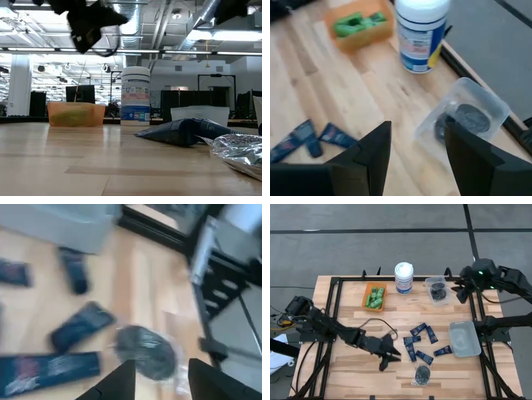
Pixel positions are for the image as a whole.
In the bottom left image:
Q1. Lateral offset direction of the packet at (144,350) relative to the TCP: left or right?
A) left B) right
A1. A

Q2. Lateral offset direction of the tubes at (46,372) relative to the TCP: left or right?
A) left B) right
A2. A

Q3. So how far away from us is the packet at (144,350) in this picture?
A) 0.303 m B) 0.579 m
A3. A

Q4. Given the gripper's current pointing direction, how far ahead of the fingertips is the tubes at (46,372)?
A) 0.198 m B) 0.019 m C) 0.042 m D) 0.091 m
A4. D

